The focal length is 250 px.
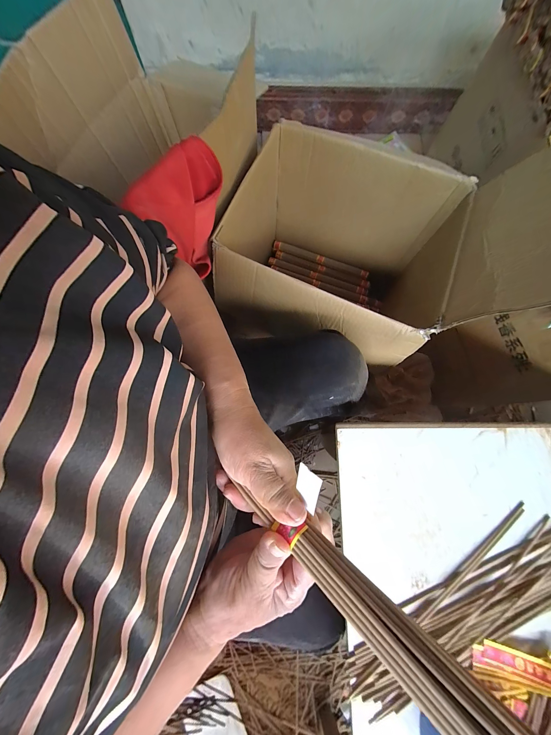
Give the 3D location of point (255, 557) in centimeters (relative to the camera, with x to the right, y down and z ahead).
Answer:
(-1.5, 14.2, 18.3)

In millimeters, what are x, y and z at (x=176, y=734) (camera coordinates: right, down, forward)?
(-164, 606, 405)

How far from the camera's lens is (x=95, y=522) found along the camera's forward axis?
12.4 cm

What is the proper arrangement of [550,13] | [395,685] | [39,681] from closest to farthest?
1. [39,681]
2. [395,685]
3. [550,13]

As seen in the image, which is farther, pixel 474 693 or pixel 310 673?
pixel 310 673

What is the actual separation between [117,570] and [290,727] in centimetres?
88.5

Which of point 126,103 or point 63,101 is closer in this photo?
point 63,101

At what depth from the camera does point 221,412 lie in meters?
0.208

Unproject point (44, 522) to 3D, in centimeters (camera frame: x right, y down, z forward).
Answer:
(-10.2, 6.8, 10.8)

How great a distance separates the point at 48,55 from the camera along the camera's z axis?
16.67 inches

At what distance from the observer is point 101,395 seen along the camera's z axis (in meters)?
0.128

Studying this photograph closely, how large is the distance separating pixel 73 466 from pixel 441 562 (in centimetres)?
42.3

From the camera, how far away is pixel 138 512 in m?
0.146

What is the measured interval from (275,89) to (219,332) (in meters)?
1.145

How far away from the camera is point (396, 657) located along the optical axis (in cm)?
13.0

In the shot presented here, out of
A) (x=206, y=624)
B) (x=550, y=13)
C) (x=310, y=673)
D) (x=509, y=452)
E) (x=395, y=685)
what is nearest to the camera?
(x=206, y=624)

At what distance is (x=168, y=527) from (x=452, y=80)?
1.549 metres

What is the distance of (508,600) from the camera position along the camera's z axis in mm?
309

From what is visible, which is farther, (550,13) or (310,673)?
(310,673)

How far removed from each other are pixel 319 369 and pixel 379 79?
46.69 inches

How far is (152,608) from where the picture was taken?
0.147 m

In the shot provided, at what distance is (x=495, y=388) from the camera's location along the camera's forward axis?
620 millimetres

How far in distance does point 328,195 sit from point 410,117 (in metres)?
0.763
